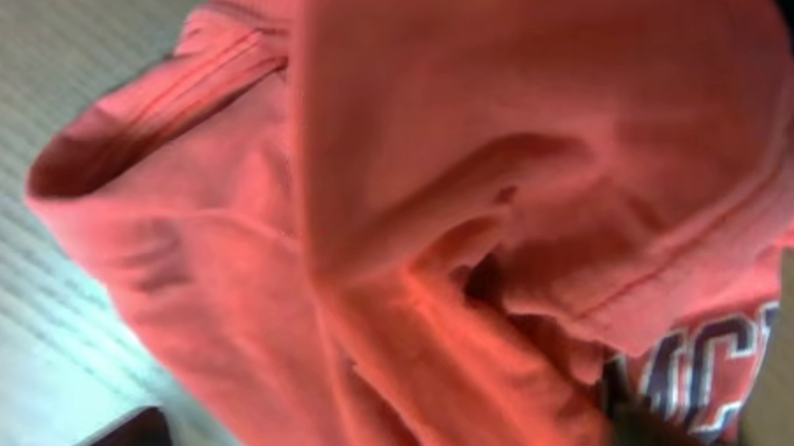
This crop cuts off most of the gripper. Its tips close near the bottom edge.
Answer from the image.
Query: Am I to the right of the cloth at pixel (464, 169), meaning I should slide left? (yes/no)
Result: no
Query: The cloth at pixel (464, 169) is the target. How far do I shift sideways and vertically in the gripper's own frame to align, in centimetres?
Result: 1.9 centimetres right, then 2.3 centimetres up.
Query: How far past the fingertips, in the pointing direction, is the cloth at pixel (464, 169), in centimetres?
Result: Roughly 6.5 centimetres.
